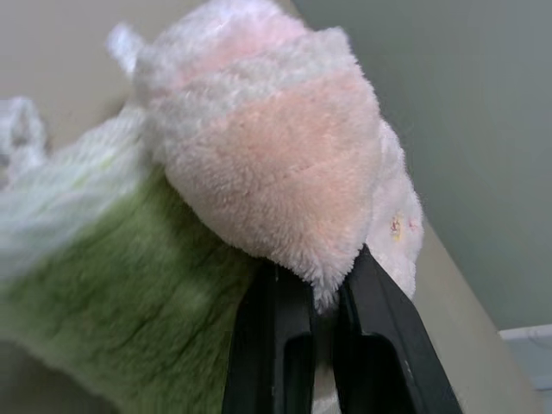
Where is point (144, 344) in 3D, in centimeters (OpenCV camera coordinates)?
(-3.1, 3.3, 8.1)

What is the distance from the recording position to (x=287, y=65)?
7.1 centimetres

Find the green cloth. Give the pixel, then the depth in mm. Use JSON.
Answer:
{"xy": [129, 302], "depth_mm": 79}

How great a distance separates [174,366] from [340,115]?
7.0 cm

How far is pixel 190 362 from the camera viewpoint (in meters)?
0.08

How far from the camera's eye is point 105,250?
76 mm

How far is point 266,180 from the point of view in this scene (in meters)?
0.07

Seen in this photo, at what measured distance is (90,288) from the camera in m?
0.08

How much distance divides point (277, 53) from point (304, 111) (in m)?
0.01

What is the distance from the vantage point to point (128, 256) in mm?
77

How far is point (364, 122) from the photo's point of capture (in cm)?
7.5

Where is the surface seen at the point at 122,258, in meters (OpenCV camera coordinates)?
(-0.035, 0.011, 0.077)

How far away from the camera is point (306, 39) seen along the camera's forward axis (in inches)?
2.97

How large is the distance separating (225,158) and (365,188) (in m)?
0.03
